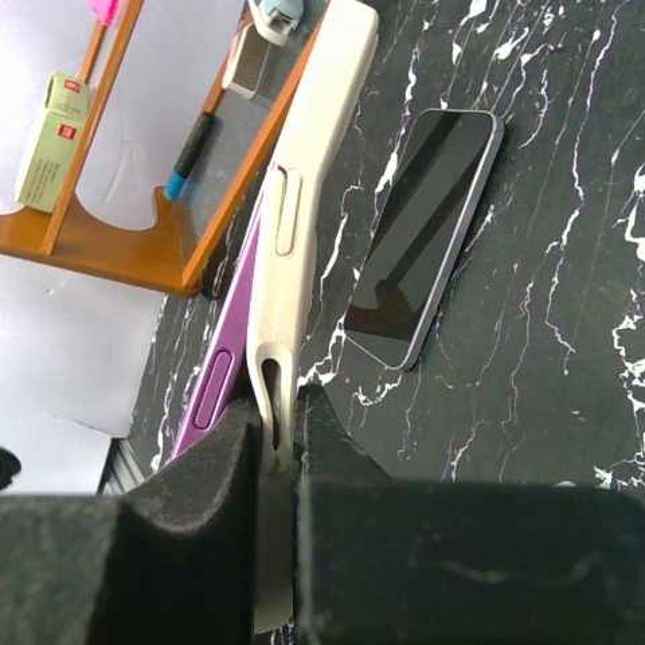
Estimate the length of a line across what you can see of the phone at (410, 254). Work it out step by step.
Actual size ≈ 14.6 cm
Edge pixels: (372, 355), (465, 110)
Size in pixels = √((465 − 372)² + (355 − 110)²) = 262 px
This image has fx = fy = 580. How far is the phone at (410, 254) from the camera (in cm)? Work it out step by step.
Depth = focal length × actual size ÷ size in pixels = 580 × 14.6 ÷ 262 = 32.3 cm
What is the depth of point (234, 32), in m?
0.709
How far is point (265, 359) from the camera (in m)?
0.123
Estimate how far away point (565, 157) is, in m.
0.267
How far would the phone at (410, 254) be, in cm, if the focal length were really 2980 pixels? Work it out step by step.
Depth = focal length × actual size ÷ size in pixels = 2980 × 14.6 ÷ 262 = 166.1 cm
